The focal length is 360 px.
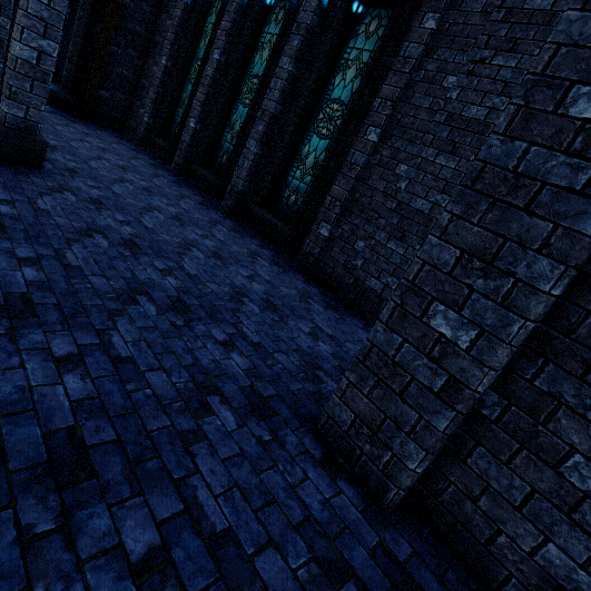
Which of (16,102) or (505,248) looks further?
(16,102)

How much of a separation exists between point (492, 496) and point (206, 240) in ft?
17.5

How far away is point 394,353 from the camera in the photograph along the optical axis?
2.73 m

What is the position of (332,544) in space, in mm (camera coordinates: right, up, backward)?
(219, -1536, -2338)

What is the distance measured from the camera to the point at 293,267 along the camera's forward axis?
7.35m

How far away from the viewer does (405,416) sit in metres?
2.67

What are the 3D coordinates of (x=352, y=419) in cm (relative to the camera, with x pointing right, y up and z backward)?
(44, -97, -295)

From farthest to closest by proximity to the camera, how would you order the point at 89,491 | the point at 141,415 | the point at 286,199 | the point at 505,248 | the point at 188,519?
the point at 286,199 → the point at 141,415 → the point at 505,248 → the point at 188,519 → the point at 89,491

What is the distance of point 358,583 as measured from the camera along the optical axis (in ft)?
7.24

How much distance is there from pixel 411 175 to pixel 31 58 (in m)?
6.13

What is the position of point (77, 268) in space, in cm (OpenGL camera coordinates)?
(-231, 29, -364)

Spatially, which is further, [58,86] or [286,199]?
[58,86]

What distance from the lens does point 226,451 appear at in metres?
2.56

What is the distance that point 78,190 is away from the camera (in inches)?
221

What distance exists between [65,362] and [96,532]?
124 cm

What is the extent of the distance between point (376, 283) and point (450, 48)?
13.1 feet

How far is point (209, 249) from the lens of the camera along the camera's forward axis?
19.7 ft

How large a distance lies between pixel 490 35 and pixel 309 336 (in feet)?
17.3

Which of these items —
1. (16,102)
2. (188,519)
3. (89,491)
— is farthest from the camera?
(16,102)

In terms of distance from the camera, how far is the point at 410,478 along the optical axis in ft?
8.78

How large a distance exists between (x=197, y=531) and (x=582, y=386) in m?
2.40

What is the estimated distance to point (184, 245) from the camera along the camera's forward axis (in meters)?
5.64

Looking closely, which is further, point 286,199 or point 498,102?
point 286,199
